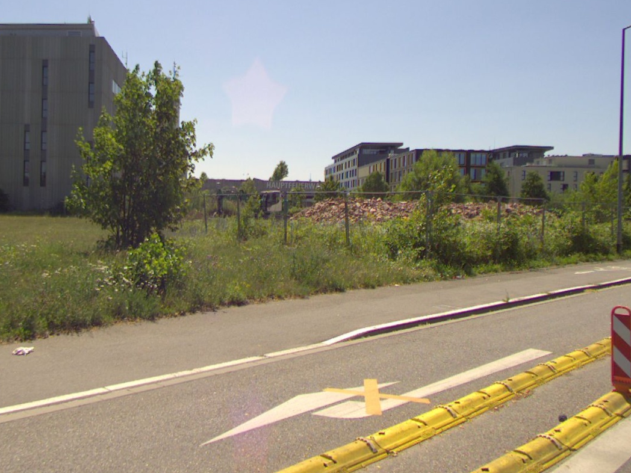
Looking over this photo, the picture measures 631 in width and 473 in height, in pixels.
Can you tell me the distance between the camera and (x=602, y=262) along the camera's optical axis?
21134mm

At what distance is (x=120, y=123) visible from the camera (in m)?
16.2

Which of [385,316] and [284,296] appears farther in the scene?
[284,296]

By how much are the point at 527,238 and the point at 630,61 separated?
9.61 metres

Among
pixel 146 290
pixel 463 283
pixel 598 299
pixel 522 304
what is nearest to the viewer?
pixel 146 290

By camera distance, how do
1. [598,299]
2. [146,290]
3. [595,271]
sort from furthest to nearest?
[595,271]
[598,299]
[146,290]

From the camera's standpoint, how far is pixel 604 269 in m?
18.5

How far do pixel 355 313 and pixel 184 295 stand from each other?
2496mm

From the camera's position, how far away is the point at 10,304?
23.5 ft

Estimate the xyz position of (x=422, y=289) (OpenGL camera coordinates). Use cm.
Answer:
(198, -96, -1209)

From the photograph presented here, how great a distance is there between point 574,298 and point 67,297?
9351 mm

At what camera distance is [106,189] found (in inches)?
592

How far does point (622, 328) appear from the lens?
358 inches

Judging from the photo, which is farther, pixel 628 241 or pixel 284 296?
pixel 628 241

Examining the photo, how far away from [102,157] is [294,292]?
8.14m

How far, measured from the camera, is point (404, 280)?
13.0m

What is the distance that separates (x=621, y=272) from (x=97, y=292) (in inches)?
587

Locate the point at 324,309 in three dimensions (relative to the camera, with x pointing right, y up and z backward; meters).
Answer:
(0.10, -1.05, -9.26)

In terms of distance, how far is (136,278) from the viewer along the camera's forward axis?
8.83m

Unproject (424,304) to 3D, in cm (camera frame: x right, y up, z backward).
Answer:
(169, -104, -1013)

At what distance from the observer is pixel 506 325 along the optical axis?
8966 mm

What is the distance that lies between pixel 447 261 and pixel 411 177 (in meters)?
60.1

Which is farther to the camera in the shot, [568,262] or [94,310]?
[568,262]
